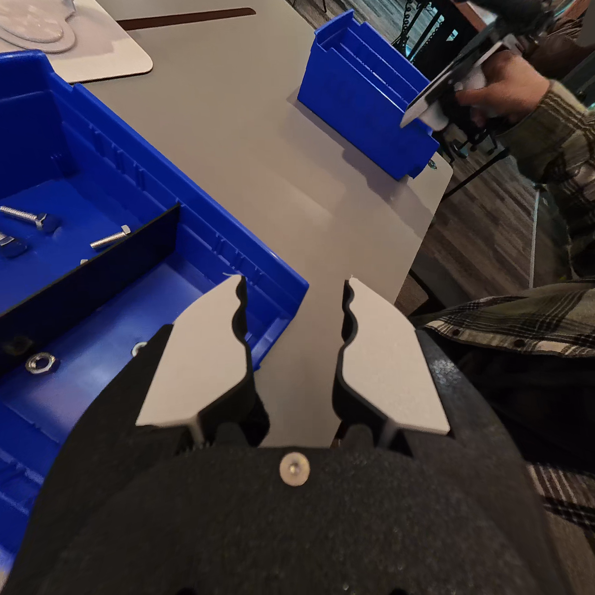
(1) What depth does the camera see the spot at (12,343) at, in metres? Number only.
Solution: 0.175
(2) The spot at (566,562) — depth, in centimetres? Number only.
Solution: 17.9
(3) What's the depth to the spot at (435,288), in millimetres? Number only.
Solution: 540
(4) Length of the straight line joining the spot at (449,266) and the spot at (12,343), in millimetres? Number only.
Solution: 2130
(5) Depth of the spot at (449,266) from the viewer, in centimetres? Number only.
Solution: 183.2
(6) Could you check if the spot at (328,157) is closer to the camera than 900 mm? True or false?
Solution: True
